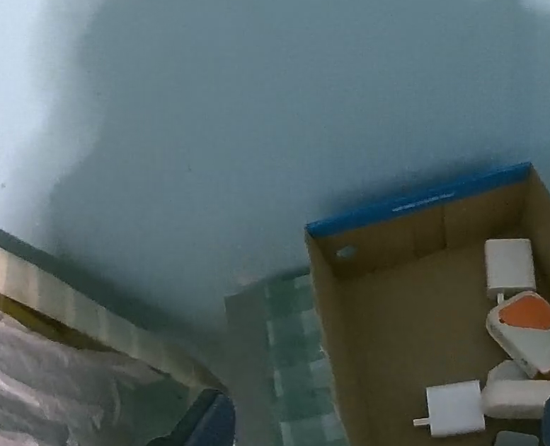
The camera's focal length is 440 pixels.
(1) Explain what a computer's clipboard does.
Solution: It temporarily holds copied or cut data so that it can be pasted somewhere else.
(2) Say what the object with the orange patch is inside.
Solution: It is inside the open cardboard box.
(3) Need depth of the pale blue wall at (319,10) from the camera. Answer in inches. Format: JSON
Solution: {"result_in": 10.9}
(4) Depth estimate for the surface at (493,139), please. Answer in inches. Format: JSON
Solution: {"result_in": 14.5}
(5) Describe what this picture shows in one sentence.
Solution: An open cardboard box with a blue edge holds several white objects, one with an orange patch, and stands on a green and white checked surface against a pale blue wall.
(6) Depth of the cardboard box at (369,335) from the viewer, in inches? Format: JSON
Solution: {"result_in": 17.2}
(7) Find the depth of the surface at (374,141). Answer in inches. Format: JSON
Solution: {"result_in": 14.7}
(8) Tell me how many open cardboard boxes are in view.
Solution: There is one open cardboard box.
